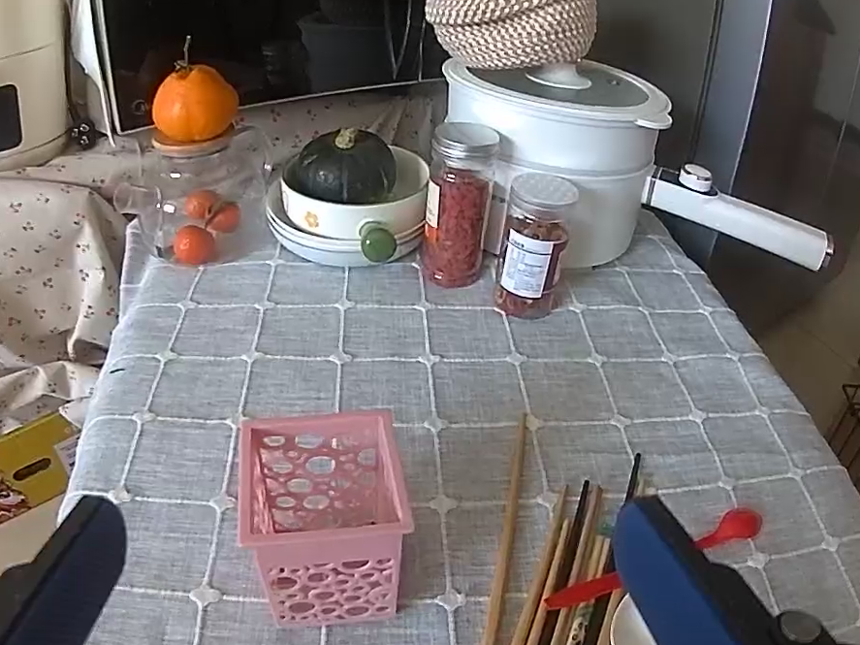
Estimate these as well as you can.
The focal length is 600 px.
**Report the point-to-point distance between the pink basket at pixel [321, 550] and the wooden chopstick at pixel [509, 520].
Options: 57.5 cm | 29.4 cm | 15.1 cm | 112.3 cm**
15.1 cm

**Is the wooden chopstick at pixel [509, 520] or is the pink basket at pixel [321, 550] the farther one from the camera?
Options: the pink basket | the wooden chopstick**
the wooden chopstick

**I need the width of the squash at pixel [347, 165].
Options: 20.6 cm | 42.0 cm | 5.0 cm | 10.1 cm**
10.1 cm

